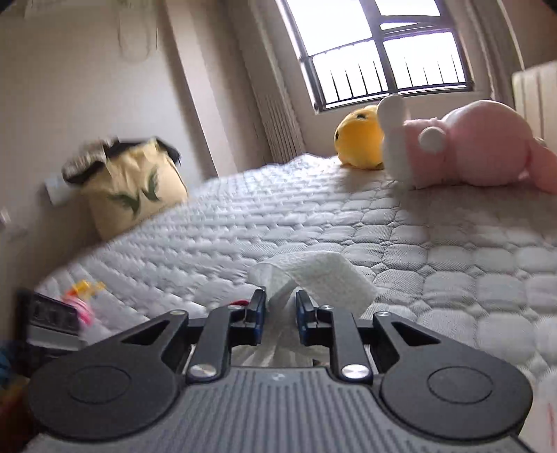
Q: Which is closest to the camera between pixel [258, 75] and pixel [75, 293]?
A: Pixel [75, 293]
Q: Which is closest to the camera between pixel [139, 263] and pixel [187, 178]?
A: Pixel [139, 263]
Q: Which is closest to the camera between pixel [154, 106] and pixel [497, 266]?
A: Pixel [497, 266]
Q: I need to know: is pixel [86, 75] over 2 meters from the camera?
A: No
